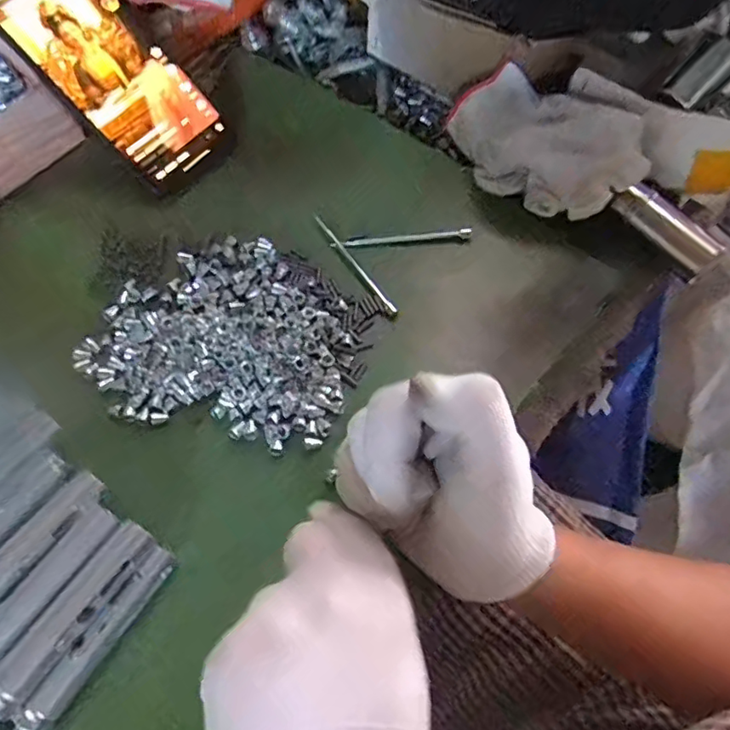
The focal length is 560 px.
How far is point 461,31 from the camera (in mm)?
362

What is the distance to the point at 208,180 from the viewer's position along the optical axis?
1.241 feet

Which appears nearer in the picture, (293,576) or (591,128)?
(293,576)

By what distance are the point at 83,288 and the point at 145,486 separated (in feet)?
0.447

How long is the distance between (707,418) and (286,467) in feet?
1.367

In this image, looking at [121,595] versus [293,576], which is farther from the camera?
[121,595]

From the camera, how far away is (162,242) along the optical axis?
1.188ft

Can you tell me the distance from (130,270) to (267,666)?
25.7cm

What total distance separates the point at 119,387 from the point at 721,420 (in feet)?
1.645

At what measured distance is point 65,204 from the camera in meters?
0.376

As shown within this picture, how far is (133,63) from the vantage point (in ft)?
1.195

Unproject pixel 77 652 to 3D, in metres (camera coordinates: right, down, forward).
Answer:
(-0.129, 0.129, 0.251)

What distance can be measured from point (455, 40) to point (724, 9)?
173mm

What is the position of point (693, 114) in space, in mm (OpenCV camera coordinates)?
(196, -149, 334)

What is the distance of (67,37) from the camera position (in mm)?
349

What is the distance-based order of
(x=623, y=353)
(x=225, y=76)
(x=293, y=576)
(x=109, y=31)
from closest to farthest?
(x=293, y=576), (x=109, y=31), (x=225, y=76), (x=623, y=353)

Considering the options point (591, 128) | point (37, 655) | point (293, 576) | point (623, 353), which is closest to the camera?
point (293, 576)

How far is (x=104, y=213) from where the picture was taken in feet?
1.215

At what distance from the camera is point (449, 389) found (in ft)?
0.689

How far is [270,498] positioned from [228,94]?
29.2cm

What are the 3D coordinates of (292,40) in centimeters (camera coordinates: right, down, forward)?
(-5.7, -25.6, 44.3)

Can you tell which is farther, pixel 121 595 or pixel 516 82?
pixel 516 82

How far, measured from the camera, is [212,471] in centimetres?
30.3
